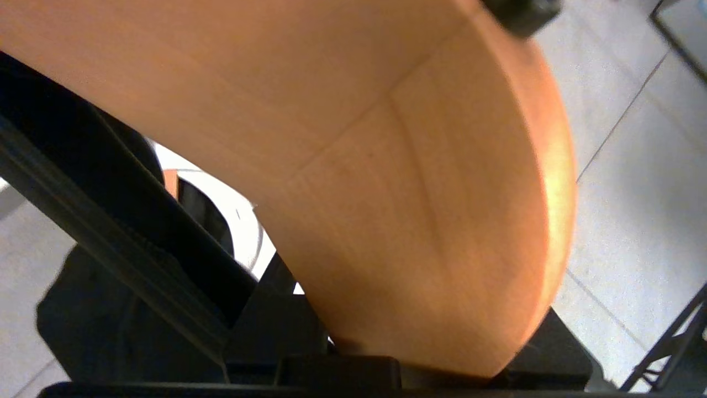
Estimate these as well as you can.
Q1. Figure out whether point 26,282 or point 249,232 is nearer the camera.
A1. point 249,232

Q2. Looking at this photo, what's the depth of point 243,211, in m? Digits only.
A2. 0.437

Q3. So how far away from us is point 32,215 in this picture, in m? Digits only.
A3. 0.622

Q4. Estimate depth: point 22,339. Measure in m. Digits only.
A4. 0.612

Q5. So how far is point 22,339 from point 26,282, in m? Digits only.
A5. 0.095

